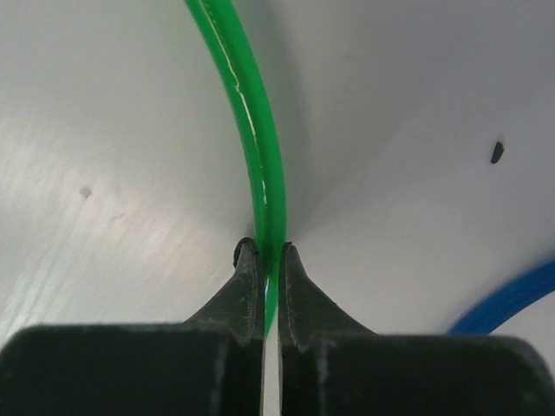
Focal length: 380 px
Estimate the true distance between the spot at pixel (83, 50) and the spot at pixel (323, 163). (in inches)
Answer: Approximately 3.6 inches.
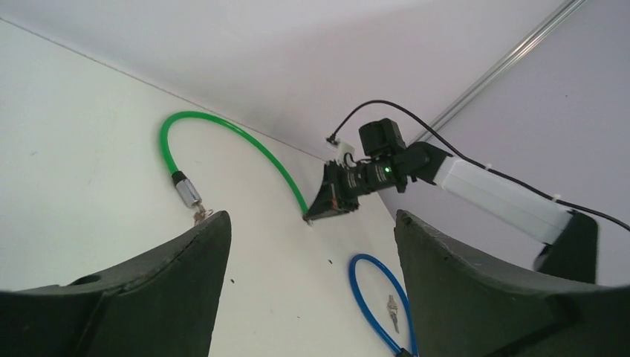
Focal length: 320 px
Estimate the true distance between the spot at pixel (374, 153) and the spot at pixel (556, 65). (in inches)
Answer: Approximately 25.8 inches.
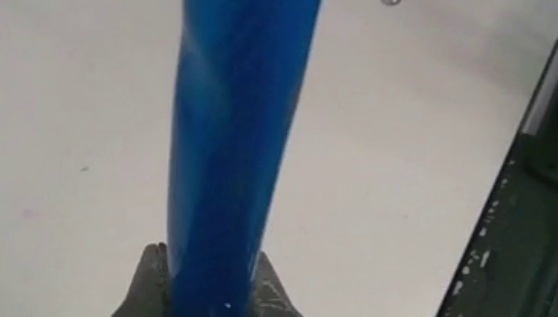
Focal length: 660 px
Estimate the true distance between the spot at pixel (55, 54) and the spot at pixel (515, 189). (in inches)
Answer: Approximately 13.8 inches.
